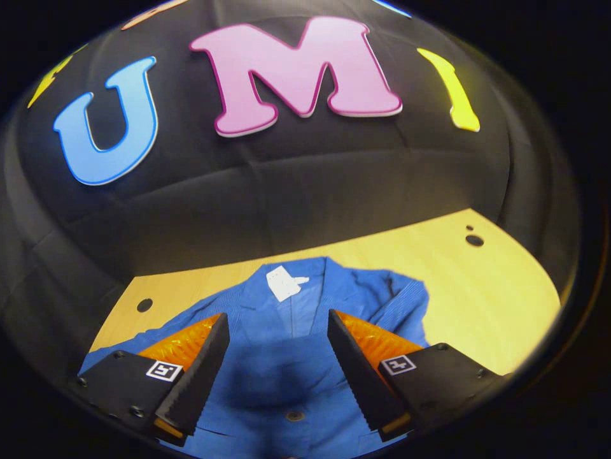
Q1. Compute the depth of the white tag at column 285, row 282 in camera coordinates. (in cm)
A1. 38.7 centimeters

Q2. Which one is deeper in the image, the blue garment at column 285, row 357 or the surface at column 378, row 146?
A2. the surface at column 378, row 146

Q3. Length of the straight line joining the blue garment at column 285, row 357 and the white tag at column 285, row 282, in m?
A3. 0.182 meters

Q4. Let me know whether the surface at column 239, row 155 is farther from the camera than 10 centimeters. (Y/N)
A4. Y

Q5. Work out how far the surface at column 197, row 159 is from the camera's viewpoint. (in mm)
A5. 316 millimeters

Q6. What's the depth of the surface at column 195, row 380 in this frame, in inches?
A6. 2.3 inches

